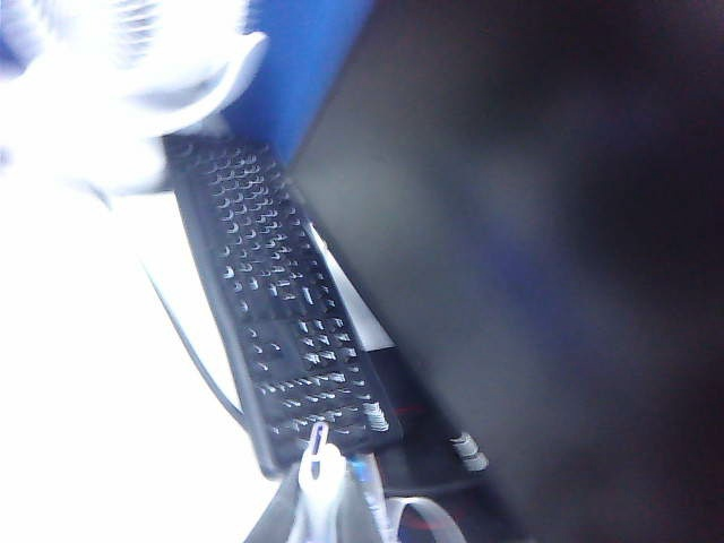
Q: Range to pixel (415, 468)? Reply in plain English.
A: From the viewpoint of this photo, pixel (415, 468) is 51.5 centimetres away.
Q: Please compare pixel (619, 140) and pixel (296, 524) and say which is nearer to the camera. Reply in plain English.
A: Of pixel (619, 140) and pixel (296, 524), the camera is closer to pixel (296, 524).
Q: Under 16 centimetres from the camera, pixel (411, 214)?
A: No
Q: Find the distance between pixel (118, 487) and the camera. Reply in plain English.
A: Relative to the camera, pixel (118, 487) sits at a depth of 41.1 centimetres.
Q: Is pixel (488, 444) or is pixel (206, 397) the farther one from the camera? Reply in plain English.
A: Of pixel (488, 444) and pixel (206, 397), the more remote from the camera is pixel (206, 397).
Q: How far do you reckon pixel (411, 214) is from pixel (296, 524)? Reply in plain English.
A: Taking depth into account, pixel (411, 214) and pixel (296, 524) are 33.0 centimetres apart.
